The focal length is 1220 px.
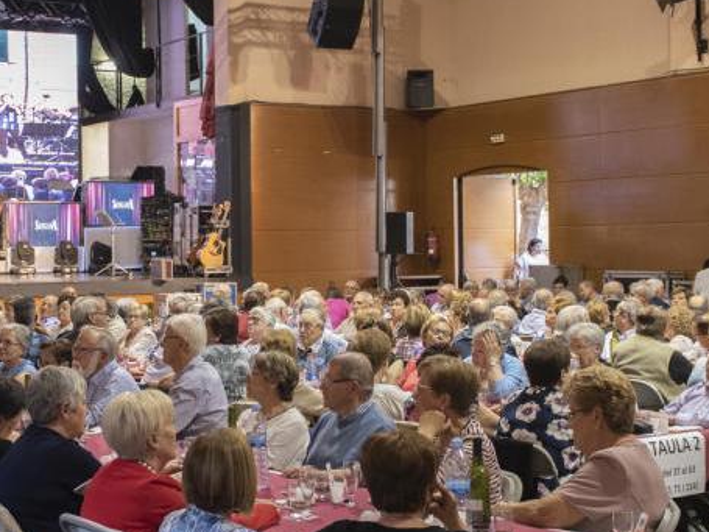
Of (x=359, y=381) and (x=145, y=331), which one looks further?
(x=145, y=331)

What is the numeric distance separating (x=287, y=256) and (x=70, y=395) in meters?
13.0

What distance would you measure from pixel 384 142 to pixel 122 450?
13984 mm

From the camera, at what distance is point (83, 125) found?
21600 mm

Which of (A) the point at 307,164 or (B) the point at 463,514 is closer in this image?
(B) the point at 463,514

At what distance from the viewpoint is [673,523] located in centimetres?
412

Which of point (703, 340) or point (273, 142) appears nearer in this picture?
point (703, 340)

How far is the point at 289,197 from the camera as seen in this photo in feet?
56.0

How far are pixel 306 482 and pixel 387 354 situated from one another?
95.4 inches

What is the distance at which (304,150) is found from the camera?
17.3 m

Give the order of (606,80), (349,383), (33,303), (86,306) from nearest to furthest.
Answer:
1. (349,383)
2. (86,306)
3. (33,303)
4. (606,80)

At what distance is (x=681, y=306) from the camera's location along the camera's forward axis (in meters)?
9.62

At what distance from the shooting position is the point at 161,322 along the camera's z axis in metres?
9.67

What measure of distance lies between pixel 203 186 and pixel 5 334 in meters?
12.5

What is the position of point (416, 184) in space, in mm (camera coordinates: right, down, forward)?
(903, -1230, 18817)

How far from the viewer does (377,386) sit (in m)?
6.00

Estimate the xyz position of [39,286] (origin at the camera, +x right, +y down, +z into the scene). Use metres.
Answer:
(-3.96, 0.26, 14.98)

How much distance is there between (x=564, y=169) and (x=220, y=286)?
5045 mm

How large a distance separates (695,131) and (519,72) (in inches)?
117

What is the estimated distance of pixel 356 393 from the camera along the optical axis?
469 cm

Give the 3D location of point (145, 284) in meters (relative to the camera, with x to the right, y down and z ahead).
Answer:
(-2.76, 0.25, 15.91)

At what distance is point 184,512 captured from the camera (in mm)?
3106

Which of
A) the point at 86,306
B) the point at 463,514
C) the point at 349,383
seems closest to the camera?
the point at 463,514
